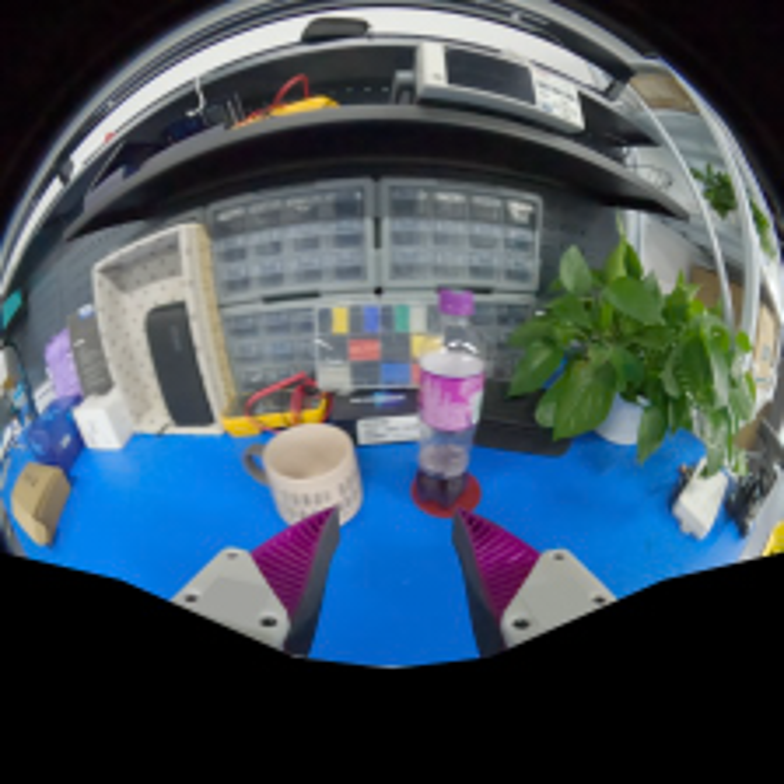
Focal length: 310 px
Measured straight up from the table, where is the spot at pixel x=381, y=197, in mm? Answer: 348mm
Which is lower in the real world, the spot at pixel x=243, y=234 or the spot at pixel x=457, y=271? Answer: the spot at pixel x=457, y=271
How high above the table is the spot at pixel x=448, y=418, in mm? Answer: 136mm
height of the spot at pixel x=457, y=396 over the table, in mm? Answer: 158mm
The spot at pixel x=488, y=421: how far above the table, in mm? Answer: 53mm
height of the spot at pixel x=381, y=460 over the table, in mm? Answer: 0mm
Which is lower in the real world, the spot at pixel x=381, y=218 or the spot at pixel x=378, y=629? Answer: the spot at pixel x=378, y=629
